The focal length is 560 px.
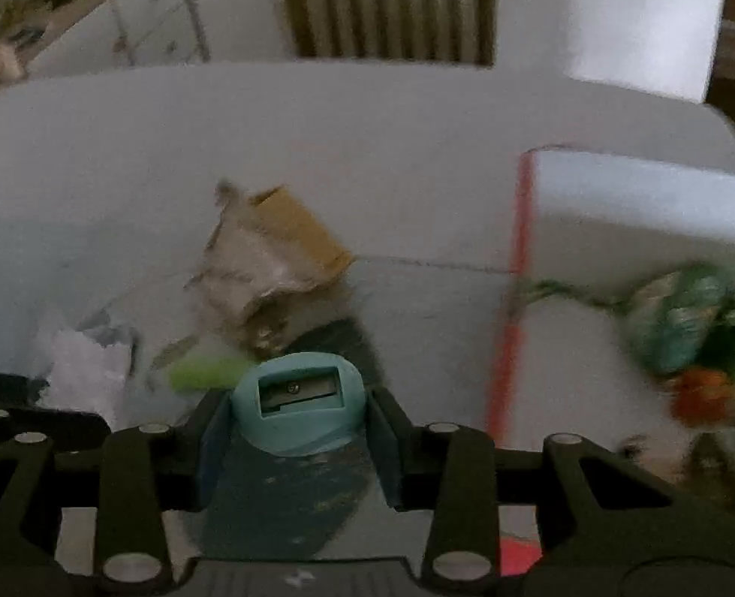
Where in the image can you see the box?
[518, 248]

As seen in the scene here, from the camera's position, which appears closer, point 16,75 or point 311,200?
point 311,200

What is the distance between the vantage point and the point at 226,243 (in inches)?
13.37

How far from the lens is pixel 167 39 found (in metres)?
1.114

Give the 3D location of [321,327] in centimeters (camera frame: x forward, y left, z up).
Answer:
(35.9, 2.9, -1.9)

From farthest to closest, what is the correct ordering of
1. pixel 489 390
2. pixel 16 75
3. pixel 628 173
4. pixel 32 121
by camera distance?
1. pixel 16 75
2. pixel 32 121
3. pixel 489 390
4. pixel 628 173

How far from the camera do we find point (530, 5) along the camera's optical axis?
3.529 ft

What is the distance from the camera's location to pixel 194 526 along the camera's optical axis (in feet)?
0.907

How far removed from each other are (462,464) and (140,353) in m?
0.318

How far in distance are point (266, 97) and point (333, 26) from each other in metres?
0.657

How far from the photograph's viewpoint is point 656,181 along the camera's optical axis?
0.276 metres

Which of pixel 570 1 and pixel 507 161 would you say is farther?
pixel 570 1

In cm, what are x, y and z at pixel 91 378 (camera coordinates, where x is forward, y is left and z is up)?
(18.5, 9.9, -3.0)

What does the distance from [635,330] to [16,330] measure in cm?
43.7

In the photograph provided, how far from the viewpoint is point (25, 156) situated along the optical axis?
55.0 centimetres

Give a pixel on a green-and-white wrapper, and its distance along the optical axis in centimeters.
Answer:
(687, 320), 27.8 centimeters

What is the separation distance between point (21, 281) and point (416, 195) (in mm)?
339

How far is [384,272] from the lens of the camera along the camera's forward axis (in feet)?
1.263

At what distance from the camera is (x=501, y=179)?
437 millimetres

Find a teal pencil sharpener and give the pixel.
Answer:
[300, 402]
